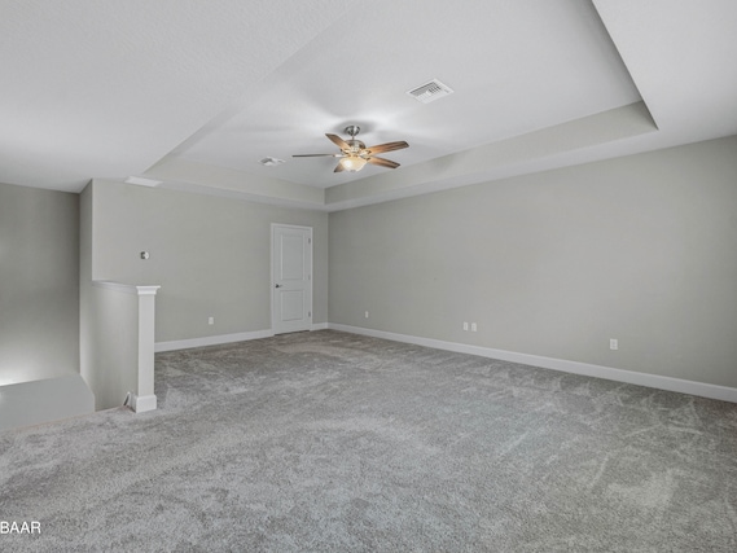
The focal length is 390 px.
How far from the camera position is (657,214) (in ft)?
13.5

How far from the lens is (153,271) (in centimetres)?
548

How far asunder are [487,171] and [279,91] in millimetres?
2735

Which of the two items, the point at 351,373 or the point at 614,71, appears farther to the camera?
the point at 351,373

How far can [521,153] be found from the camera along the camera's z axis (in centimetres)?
438

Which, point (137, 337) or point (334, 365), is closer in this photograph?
point (137, 337)

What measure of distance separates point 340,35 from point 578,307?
390 cm

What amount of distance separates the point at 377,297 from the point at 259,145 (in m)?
3.34

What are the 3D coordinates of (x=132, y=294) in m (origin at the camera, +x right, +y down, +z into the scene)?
(-2.13, 0.16, 3.38)

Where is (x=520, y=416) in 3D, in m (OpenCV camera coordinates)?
(1.23, 1.14, 3.21)

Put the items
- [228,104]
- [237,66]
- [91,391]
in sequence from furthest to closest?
[91,391] → [228,104] → [237,66]

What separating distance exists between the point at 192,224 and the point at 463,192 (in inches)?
162

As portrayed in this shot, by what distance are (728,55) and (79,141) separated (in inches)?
195

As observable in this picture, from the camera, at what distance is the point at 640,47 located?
233cm

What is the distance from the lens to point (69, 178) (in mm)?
4824

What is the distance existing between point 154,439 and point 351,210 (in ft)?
17.6

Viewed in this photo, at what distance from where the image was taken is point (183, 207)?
5747mm

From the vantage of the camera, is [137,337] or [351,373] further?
[351,373]

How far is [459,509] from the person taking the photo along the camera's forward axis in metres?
1.94

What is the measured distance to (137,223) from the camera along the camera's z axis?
17.4 feet

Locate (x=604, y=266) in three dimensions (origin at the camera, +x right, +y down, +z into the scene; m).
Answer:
(2.62, -0.12, 4.44)

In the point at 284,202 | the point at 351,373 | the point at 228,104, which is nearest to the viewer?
the point at 228,104

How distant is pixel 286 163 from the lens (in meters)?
5.26
